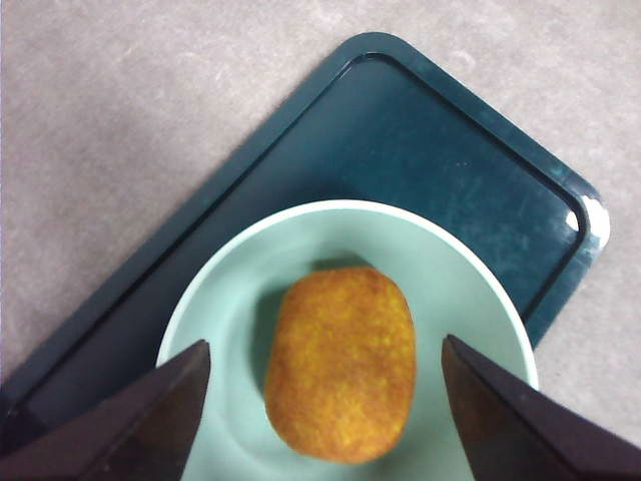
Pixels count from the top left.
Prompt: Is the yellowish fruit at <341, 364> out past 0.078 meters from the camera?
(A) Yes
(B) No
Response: (A)

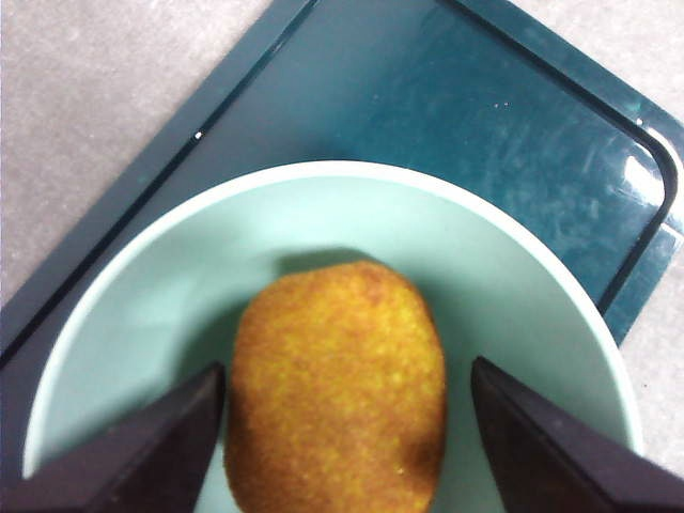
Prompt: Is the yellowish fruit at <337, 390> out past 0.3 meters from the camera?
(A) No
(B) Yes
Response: (A)

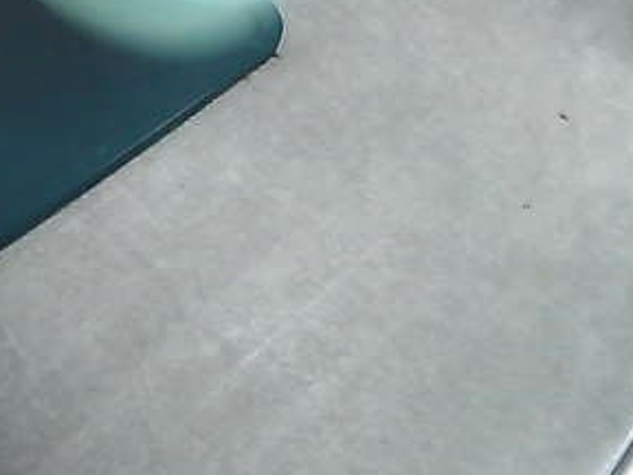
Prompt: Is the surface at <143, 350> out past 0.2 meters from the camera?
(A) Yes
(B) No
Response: (A)

